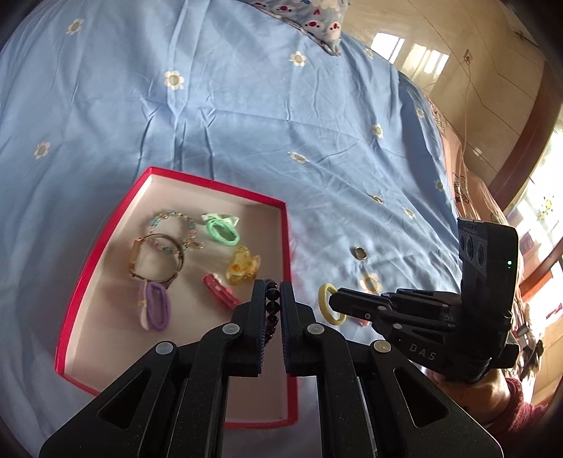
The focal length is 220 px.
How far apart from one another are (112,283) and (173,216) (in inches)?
4.64

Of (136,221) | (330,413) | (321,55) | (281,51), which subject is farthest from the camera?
(321,55)

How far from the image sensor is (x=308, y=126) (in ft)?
1.654

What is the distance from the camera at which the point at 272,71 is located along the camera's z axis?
43.0cm

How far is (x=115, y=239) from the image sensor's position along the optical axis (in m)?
0.204

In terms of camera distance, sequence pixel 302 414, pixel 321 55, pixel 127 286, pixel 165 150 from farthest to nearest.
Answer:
pixel 321 55 → pixel 165 150 → pixel 127 286 → pixel 302 414

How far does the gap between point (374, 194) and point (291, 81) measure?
35.5 centimetres

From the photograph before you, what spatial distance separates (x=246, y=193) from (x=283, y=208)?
59mm

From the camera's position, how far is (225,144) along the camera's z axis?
407 millimetres

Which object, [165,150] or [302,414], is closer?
[302,414]

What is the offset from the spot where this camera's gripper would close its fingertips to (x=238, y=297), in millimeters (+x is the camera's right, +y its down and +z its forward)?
(-36, 37, 95)

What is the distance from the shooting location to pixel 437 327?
11.3 cm

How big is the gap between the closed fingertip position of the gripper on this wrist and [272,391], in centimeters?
12.3

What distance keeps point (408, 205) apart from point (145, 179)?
64.9 centimetres

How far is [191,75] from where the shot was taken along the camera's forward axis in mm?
352

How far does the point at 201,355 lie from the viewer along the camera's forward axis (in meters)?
0.062

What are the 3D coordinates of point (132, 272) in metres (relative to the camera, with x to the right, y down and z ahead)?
(-0.138, 0.041, 0.182)

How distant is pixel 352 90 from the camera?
517mm

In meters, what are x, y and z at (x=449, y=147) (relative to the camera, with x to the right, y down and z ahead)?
(0.880, -0.418, 0.742)

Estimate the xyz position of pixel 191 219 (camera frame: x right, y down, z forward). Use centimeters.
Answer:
(-10.2, -1.5, 26.7)

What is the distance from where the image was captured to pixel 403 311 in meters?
0.168

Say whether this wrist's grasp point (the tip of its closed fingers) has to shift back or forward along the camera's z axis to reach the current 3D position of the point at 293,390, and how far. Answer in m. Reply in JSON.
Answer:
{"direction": "forward", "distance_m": 0.026}

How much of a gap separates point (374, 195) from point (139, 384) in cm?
54.6

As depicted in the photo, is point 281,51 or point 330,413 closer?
point 330,413

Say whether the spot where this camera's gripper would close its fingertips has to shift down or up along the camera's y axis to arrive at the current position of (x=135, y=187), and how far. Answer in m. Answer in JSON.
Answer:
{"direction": "up", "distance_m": 0.092}

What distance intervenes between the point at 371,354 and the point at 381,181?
0.600 metres

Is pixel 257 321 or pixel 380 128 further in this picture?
pixel 380 128
